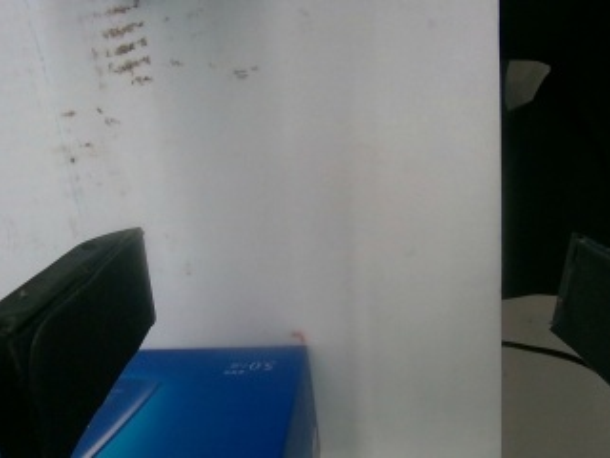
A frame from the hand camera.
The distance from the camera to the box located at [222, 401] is 24.5 cm.
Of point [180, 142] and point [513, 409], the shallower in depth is point [180, 142].
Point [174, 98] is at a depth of 27.5 cm.
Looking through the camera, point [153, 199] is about 29.3 cm away.
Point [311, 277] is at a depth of 29.3 cm.
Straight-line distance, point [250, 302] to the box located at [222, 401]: 7.6 cm.
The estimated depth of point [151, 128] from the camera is 28.1 cm.
